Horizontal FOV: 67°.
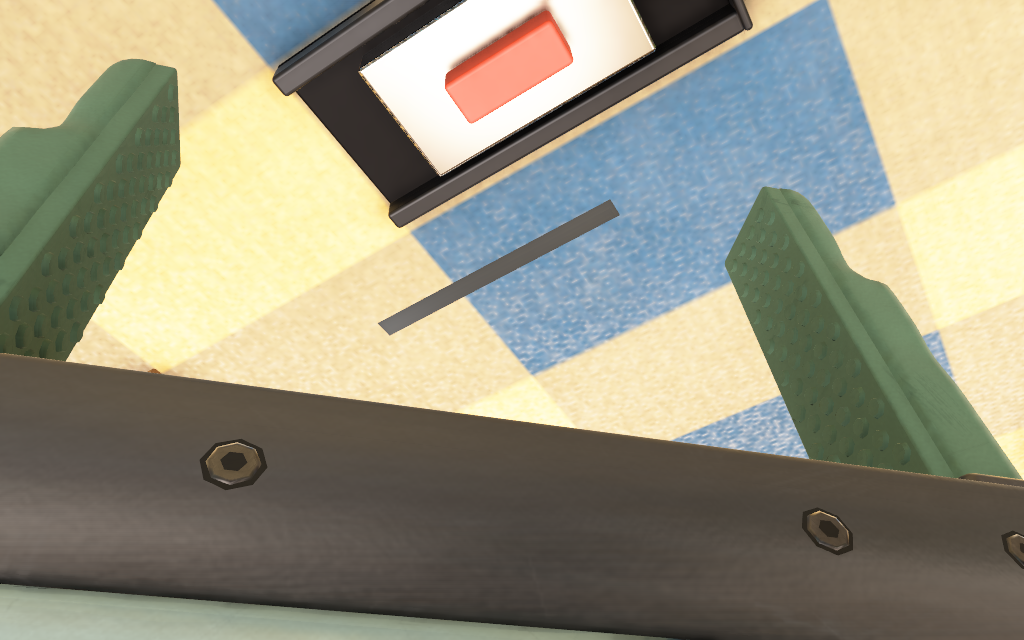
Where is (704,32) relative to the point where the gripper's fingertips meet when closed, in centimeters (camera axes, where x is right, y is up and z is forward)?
(8.6, 9.1, 17.0)

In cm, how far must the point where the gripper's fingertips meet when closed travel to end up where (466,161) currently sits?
20.2

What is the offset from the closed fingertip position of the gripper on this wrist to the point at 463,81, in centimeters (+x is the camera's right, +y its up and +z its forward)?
(-1.3, 6.7, 15.7)

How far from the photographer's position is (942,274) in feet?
1.397

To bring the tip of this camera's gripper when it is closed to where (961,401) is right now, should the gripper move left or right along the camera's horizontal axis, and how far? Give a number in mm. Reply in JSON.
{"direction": "right", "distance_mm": 71}

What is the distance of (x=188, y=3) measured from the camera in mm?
316

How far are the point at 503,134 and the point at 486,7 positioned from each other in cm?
5.5

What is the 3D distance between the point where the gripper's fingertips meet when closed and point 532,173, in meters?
0.229

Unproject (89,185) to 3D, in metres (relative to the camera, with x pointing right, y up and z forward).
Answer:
(-0.056, 0.018, 0.103)

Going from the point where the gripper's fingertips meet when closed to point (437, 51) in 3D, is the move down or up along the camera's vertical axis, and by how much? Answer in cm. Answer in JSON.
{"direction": "up", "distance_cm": 8.1}

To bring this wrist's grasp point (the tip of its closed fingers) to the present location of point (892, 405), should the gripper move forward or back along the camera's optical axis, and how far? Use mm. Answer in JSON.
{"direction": "back", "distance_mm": 43}

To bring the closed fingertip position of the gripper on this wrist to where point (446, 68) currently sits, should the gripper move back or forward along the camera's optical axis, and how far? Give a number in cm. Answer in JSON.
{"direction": "forward", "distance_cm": 16.8}

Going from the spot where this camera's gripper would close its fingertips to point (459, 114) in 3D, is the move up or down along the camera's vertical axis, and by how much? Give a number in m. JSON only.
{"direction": "up", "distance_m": 0.060}

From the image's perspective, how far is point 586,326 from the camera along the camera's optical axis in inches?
17.26

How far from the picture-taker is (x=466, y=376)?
0.459m

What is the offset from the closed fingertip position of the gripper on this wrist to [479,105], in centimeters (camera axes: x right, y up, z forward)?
(-0.7, 5.9, 16.3)

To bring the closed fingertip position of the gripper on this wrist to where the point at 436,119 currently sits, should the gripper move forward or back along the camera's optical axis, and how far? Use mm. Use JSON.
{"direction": "forward", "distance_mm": 182}

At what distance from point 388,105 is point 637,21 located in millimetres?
108

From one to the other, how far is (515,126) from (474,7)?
0.053 meters

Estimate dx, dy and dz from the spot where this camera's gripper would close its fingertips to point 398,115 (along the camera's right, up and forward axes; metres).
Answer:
(-0.043, 0.060, 0.180)
